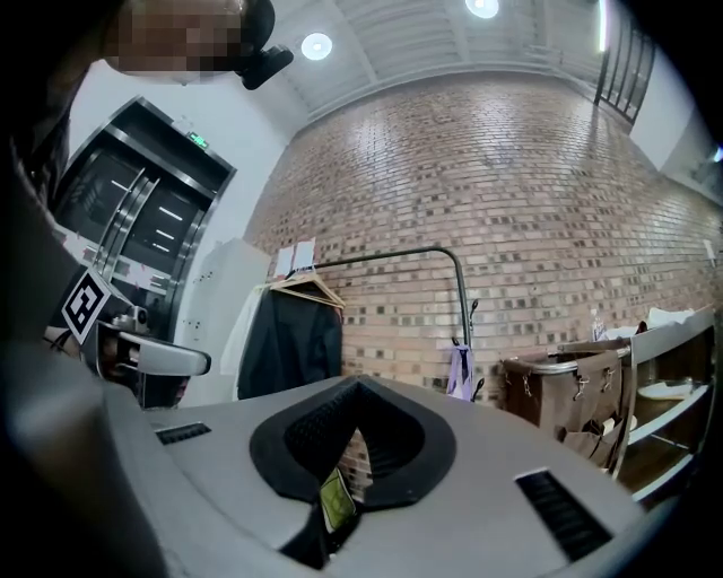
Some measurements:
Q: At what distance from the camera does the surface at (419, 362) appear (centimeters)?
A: 79.8 cm.
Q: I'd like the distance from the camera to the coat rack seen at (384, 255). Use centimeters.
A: The camera is 82.9 cm from the coat rack seen at (384, 255).
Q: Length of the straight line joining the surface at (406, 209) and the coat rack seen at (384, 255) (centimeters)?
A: Close to 51.7 cm.
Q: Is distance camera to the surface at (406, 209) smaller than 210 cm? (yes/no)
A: Yes
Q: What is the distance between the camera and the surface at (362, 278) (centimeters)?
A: Roughly 108.9 cm from the viewpoint.
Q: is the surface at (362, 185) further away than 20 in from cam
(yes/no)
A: Yes
